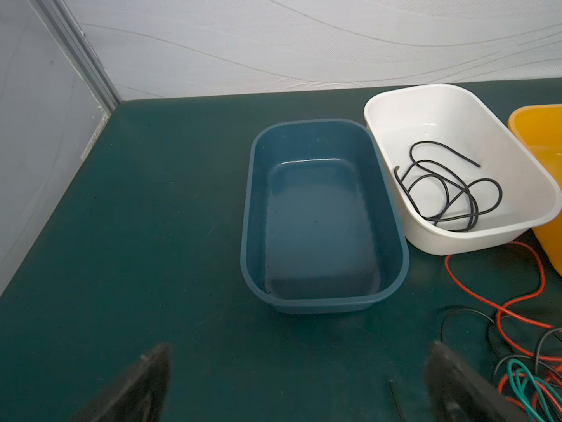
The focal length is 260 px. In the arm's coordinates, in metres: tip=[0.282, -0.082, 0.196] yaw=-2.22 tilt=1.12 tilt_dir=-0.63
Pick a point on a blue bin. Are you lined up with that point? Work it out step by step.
Blue bin: pixel (325, 251)
Where the gripper would land if it went straight down: (302, 401)
Gap right in the image ≈ 0.032 m
Gap up in the image ≈ 0.142 m
Image right, in the arm's axes = (cos(yaw), sin(yaw)) = (cos(-2.22), sin(-2.22)) = (-0.605, -0.797)
Image up, in the arm's axes = (-sin(yaw), cos(yaw)) = (0.797, -0.605)
Move = gap right × image right + gap up × image up = 0.032 × (-0.605, -0.797) + 0.142 × (0.797, -0.605) = (0.094, -0.111) m
Goal = tip + move = (0.282, -0.082) + (0.094, -0.111) = (0.376, -0.193) m
Distance to move = √(0.094² + (-0.111)²) = 0.145 m
Lined up (within 0.02 m)? 0.145 ≥ 0.02, so no
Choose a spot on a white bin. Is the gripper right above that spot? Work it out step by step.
White bin: pixel (436, 112)
Where the gripper would land if it went straight down: (302, 401)
Gap right in the image ≈ 0.227 m
Gap up in the image ≈ 0.353 m
Image right, in the arm's axes = (cos(yaw), sin(yaw)) = (cos(-2.22), sin(-2.22)) = (-0.605, -0.797)
Image up, in the arm's axes = (-sin(yaw), cos(yaw)) = (0.797, -0.605)
Move = gap right × image right + gap up × image up = 0.227 × (-0.605, -0.797) + 0.353 × (0.797, -0.605) = (0.144, -0.394) m
Goal = tip + move = (0.282, -0.082) + (0.144, -0.394) = (0.426, -0.476) m
Distance to move = √(0.144² + (-0.394)²) = 0.419 m
Lined up (within 0.02 m)? 0.419 ≥ 0.02, so no
